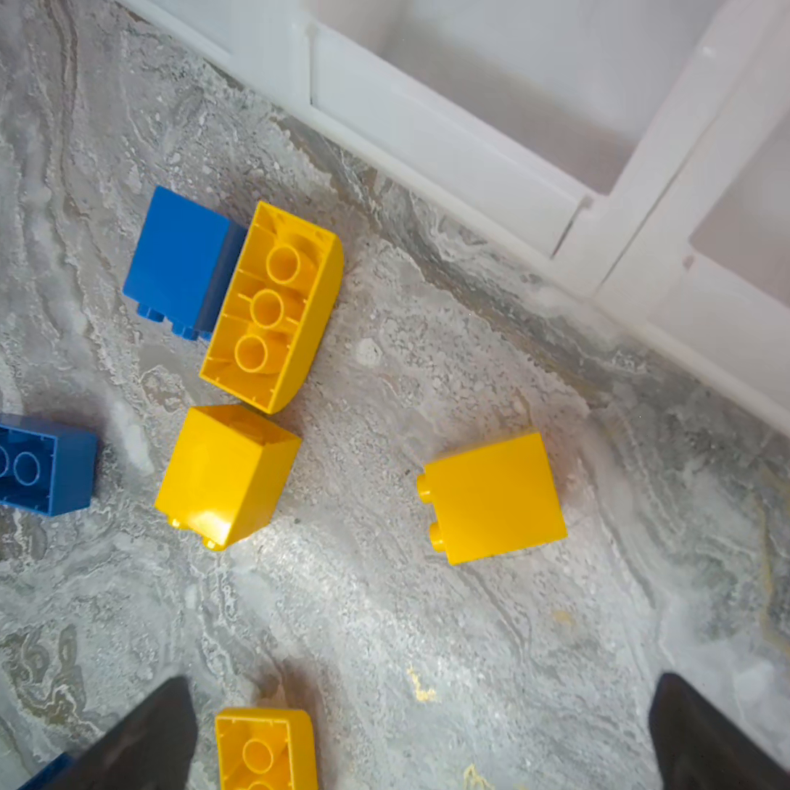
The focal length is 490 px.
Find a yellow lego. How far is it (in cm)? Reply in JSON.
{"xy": [493, 497], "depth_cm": 15.5}
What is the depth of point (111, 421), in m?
0.220
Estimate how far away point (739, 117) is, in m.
0.098
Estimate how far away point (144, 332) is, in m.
0.213
